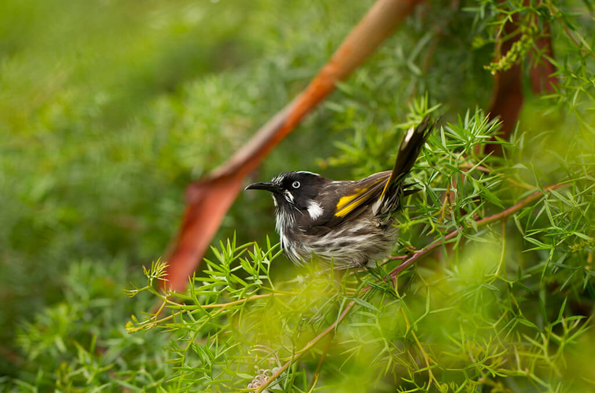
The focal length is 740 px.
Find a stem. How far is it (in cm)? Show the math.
Pixel: (477, 224)
Endpoints: (390, 272), (567, 182)
Span in pixels = sqrt((567 - 390)^2 + (272 - 182)^2) = 199 px
Real span: about 11.7 cm
Distance from the camera = focal length * real span / span in pixels = 740 * 11.7 / 199 = 43.5 cm
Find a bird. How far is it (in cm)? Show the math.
Pixel: (343, 210)
Endpoints: (280, 242), (437, 120)
Span in pixels = sqrt((437 - 280)^2 + (242 - 120)^2) = 199 px
Real span: about 13.8 cm
Distance from the camera = focal length * real span / span in pixels = 740 * 13.8 / 199 = 51.3 cm
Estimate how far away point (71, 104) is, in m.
0.713
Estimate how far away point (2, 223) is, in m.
0.646
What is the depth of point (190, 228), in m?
0.606
